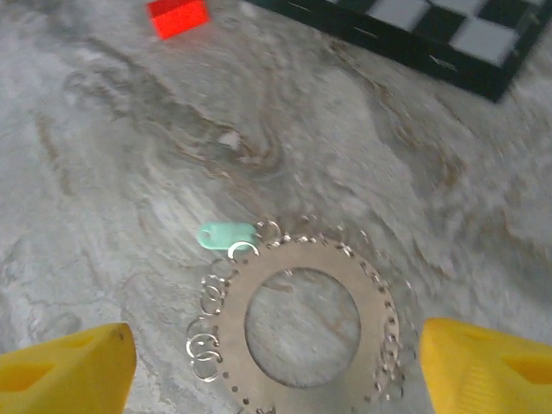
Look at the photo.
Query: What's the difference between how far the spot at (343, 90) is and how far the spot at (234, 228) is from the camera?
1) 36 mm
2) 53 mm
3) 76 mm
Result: 2) 53 mm
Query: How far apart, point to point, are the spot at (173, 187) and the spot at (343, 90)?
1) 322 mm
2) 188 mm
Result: 2) 188 mm
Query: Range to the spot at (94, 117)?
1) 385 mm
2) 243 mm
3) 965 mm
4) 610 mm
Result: 1) 385 mm
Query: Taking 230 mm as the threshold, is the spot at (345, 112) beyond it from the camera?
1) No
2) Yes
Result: 2) Yes
